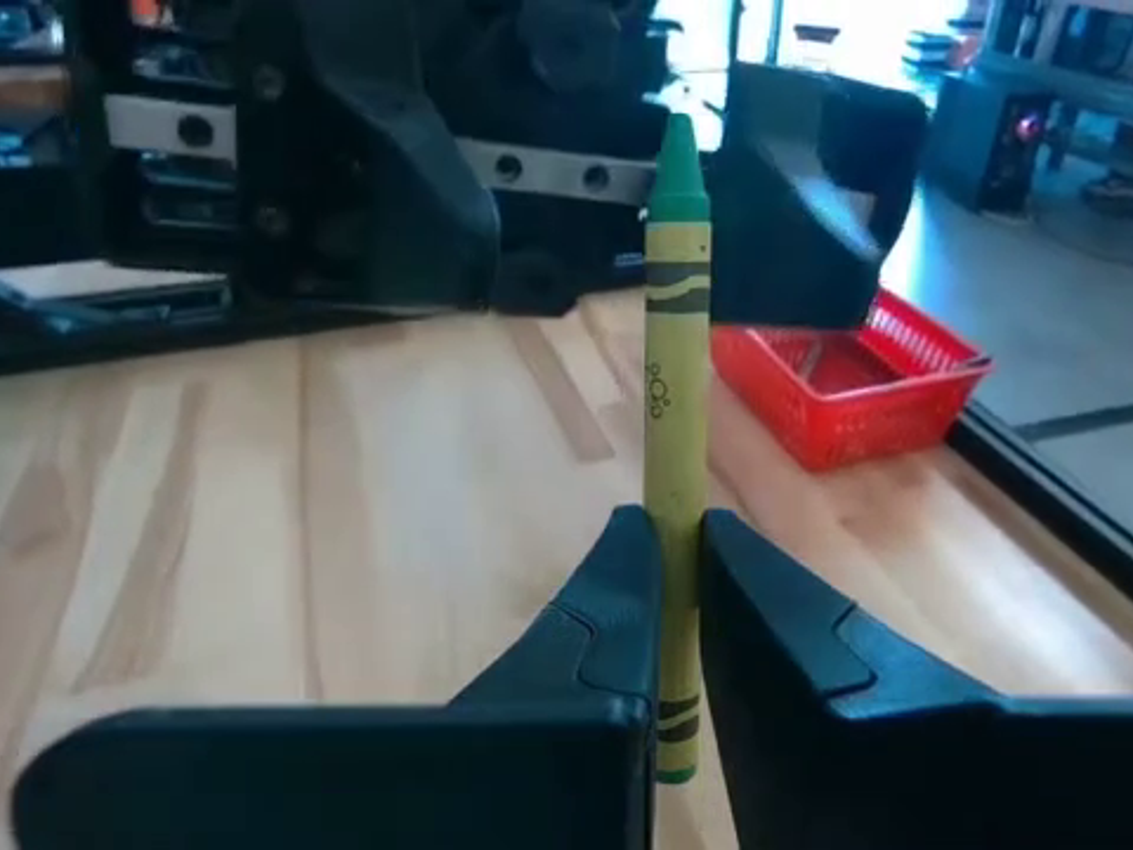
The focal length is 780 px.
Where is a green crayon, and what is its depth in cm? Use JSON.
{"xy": [673, 355], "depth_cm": 9.6}
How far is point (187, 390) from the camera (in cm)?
48.4
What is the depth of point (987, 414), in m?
0.44
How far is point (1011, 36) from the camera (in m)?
3.32
